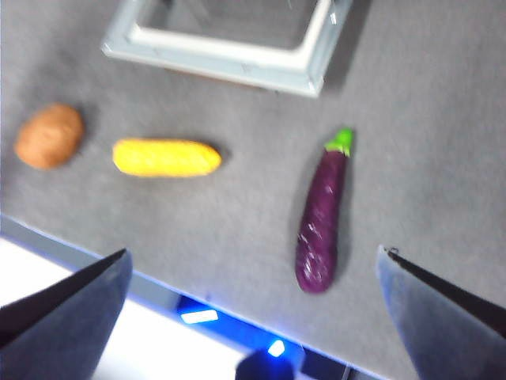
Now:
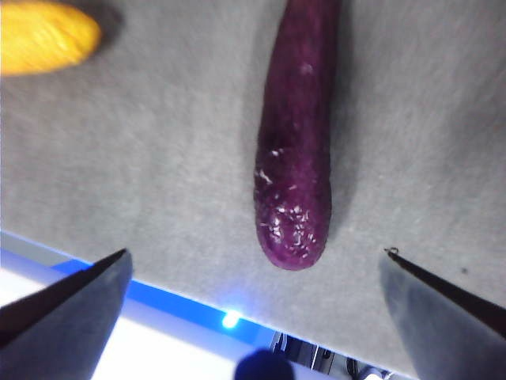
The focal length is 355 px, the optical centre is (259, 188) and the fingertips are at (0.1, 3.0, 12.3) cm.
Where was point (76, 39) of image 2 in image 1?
[210, 163]
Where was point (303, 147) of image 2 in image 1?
[324, 225]
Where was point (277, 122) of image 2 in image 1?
[312, 212]
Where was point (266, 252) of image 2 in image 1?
[299, 282]
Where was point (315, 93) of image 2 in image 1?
[331, 200]
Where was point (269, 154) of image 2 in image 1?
[306, 226]
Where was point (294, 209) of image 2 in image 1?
[318, 256]
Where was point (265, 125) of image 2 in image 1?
[305, 214]
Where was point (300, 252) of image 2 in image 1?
[320, 282]
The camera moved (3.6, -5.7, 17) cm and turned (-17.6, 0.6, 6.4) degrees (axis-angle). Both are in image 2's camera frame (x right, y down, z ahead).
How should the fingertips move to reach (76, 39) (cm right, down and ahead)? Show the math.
Match in image 1: (210, 163)
Lens distortion: small
With the camera's turn undone = (210, 163) rotated by (17.6, -0.6, -6.4) degrees = (194, 54)
Disparity in x = 194 - 76 = 118 px
Pixels from centre = 194 - 259 = -65 px
Depth = (focal length * move right - pixels from centre * move ahead) / disparity = (355 * 3.6 - (-65) * 17) / 118 = (1278 - (-1105)) / 118 = 2383 / 118 = 20.2 cm
Right of the camera = (x - centre x) * depth / focal length = (76 - 259) * 20.2 / 355 = -10.4 cm
Down from the camera = (y - centre y) * depth / focal length = (39 - 188) * 20.2 / 355 = -8.5 cm
Offset = (right, down, depth) - fingertips = (-10.4, -8.5, 20.2) - (0.1, 3.0, 12.3) = (-10.5, -11.5, 7.9) cm
Would closing now pinch that exact spot? no
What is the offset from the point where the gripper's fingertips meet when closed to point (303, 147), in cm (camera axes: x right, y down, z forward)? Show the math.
Match in image 1: (324, 225)
Lens distortion: small
With the camera's turn undone = (324, 225) rotated by (17.6, -0.6, -6.4) degrees = (319, 108)
Disparity in y = 108 - 147 = -39 px
Pixels from centre = 108 - 188 = -80 px
Depth = (focal length * move down - pixels from centre * move ahead) / disparity = (355 * (-5.7) - (-80) * 17) / (-39) = (-2023.5 - (-1360)) / (-39) = -663.5 / (-39) = 17.0 cm
Right of the camera = (x - centre x) * depth / focal length = (303 - 259) * 17.0 / 355 = 2.1 cm
Down from the camera = (y - centre y) * depth / focal length = (147 - 188) * 17.0 / 355 = -2.0 cm
Offset = (right, down, depth) - fingertips = (2.1, -2.0, 17.0) - (0.1, 3.0, 12.3) = (2.0, -5.0, 4.7) cm
Would closing now pinch that exact spot? no
